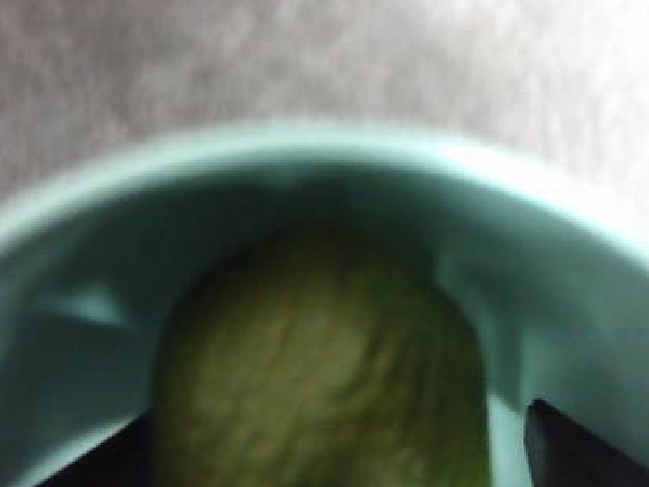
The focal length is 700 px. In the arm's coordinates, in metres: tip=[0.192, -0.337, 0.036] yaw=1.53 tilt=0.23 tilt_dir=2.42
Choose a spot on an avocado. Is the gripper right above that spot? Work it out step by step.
Avocado: at (324, 425)
Spot straight below the gripper: (356, 423)
Gap right in the picture ≈ -0.010 m
Gap up in the picture ≈ 0.015 m
Picture right, in the arm's axes = (cos(yaw), sin(yaw)) = (cos(1.53), sin(1.53)) = (0.041, 0.999)
Picture up, in the arm's axes = (-sin(yaw), cos(yaw)) = (-0.999, 0.041)
Move = gap right × picture right + gap up × picture up = -0.010 × (0.041, 0.999) + 0.015 × (-0.999, 0.041) = (-0.015, -0.009) m
New position = tip + move = (0.192, -0.337) + (-0.015, -0.009) = (0.177, -0.346) m
Distance to move = √((-0.015)² + (-0.009)²) = 0.017 m
Lined up (within 0.02 m)? 0.017 < 0.02, so yes
